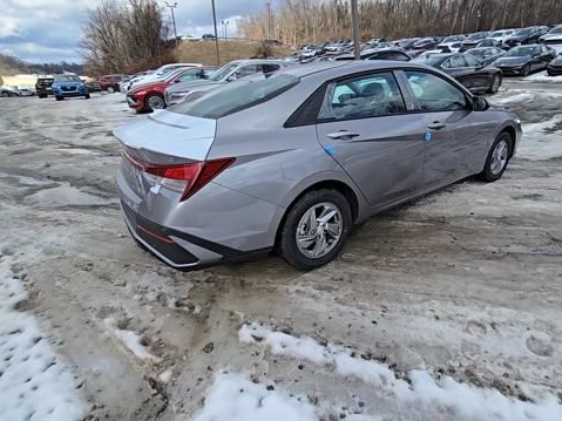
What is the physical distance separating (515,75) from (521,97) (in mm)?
7905

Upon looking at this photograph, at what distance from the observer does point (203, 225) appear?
2.83 meters

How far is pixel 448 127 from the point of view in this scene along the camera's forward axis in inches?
163

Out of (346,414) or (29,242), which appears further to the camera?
(29,242)

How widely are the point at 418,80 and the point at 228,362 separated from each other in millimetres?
3090

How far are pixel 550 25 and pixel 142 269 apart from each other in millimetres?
68325

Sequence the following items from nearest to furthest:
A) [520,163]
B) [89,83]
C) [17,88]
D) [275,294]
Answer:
[275,294] < [520,163] < [89,83] < [17,88]

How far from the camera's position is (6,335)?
2.94 m

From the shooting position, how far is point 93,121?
13.9 metres

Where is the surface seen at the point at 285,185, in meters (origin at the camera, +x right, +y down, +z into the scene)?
(0.04, -0.17, 3.00)

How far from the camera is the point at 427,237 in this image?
388 cm

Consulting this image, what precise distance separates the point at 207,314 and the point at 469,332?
1.75 metres

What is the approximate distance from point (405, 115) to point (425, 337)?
2.05 m

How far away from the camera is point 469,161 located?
4.63 meters

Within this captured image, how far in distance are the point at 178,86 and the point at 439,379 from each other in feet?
43.1

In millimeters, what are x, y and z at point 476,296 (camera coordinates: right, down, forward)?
(1392, 609, 2926)

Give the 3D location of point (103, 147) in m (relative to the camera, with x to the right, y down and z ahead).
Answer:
(-3.67, -1.32, 9.20)

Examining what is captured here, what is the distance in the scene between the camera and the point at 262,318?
115 inches

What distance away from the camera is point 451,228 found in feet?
13.2

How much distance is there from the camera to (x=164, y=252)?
9.76ft

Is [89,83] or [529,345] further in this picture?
[89,83]

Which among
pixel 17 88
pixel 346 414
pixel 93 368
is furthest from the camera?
pixel 17 88

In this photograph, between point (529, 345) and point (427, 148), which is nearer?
point (529, 345)
